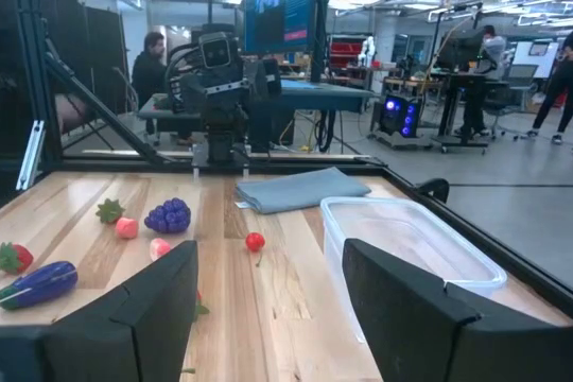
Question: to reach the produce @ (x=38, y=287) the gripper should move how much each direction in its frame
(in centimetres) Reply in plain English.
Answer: Move the gripper 21.2 centimeters to the left, 15.3 centimeters down and 19.2 centimeters forward.

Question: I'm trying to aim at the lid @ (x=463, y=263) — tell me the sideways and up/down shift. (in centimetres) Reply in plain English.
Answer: Needs 20.5 centimeters to the right and 12.4 centimeters down to point at the lid @ (x=463, y=263).

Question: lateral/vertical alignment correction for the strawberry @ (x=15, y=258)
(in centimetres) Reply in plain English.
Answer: 26.6 centimeters to the left and 15.1 centimeters down in the tool frame.

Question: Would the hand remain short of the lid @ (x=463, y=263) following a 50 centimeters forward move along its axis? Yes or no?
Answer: no

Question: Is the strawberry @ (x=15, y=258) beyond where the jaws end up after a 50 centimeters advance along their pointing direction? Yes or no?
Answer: no

